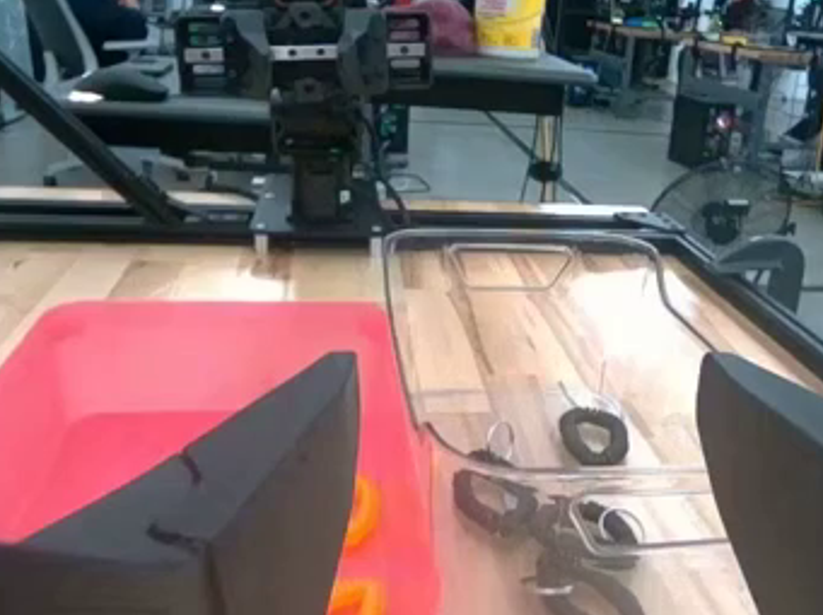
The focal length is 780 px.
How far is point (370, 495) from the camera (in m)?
0.401
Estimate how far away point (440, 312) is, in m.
0.627
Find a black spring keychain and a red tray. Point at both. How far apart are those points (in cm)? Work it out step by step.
Black spring keychain: pixel (578, 418), depth: about 48.3 cm
Red tray: pixel (121, 379), depth: about 44.3 cm
Gap across the image: about 26.8 cm
Depth gap = 48.3 - 44.3 = 4.0 cm
Straight-line distance = sqrt(gap across the image^2 + depth gap^2) = sqrt(26.8^2 + 4.0^2) = 27.1 cm
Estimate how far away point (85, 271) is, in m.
0.652
